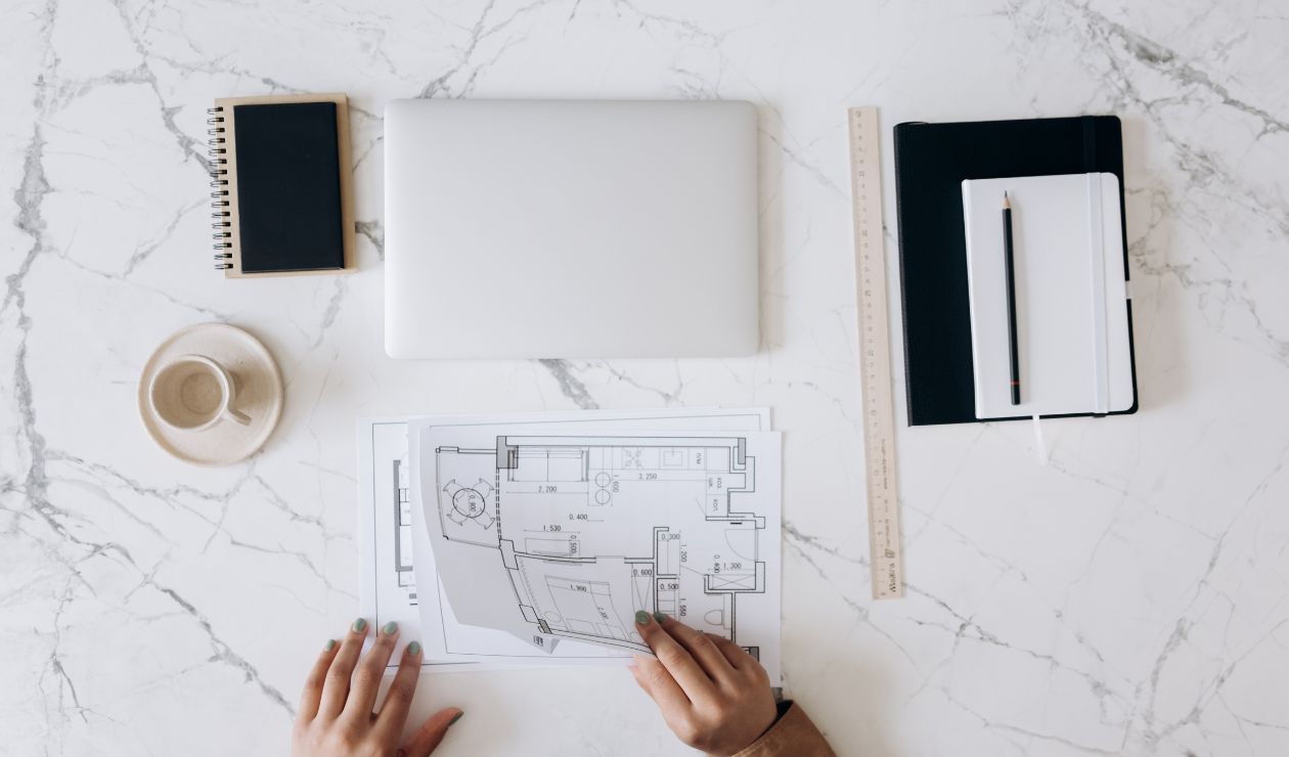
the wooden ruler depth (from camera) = 0.727 m
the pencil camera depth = 0.696 m
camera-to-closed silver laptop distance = 0.689 m
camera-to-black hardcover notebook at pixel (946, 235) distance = 0.717 m
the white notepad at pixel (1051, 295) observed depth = 0.705 m
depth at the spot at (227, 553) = 0.728 m
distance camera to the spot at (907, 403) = 0.726 m
